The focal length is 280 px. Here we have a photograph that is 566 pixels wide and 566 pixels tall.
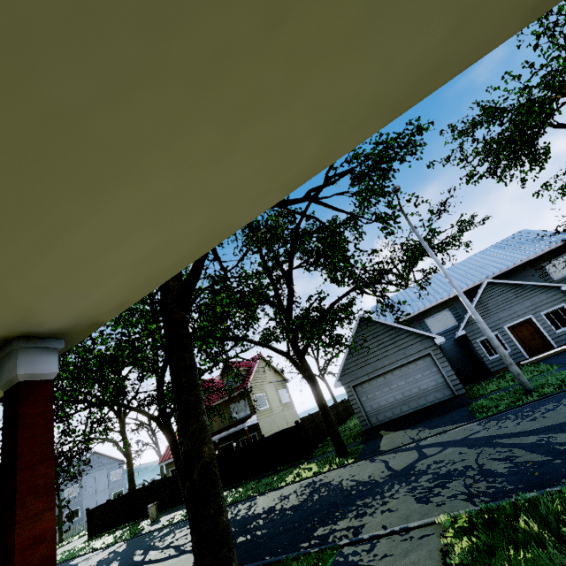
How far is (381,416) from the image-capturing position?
54.2 feet

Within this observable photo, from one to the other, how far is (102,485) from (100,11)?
63.4 m

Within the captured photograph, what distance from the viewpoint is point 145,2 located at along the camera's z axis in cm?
54

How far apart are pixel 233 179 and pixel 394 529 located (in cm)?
749

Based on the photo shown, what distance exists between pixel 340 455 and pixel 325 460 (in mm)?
1345

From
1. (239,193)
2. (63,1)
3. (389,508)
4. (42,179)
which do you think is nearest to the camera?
(63,1)

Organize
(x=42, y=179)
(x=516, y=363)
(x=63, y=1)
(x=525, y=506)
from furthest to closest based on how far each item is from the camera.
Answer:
(x=516, y=363), (x=525, y=506), (x=42, y=179), (x=63, y=1)

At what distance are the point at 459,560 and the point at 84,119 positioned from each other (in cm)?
614

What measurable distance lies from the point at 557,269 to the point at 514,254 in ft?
9.32

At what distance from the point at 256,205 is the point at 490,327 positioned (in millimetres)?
23157

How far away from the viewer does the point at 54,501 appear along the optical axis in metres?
1.15

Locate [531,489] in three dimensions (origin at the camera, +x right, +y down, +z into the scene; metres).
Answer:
(4.56, 3.79, 5.19)

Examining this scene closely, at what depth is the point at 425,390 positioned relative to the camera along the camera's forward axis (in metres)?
15.9

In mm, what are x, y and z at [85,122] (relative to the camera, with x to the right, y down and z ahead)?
(-468, -380, 669)

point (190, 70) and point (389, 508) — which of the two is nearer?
point (190, 70)

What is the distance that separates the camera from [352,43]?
0.74 m

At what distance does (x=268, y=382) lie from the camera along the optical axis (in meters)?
29.9

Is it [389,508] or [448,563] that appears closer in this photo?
[448,563]

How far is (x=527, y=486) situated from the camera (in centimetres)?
531

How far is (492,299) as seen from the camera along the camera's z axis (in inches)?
768

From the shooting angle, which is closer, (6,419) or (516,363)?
(6,419)

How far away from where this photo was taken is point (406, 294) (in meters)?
28.2

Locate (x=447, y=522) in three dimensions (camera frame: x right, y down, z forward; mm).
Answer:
(2975, 4339, 5133)
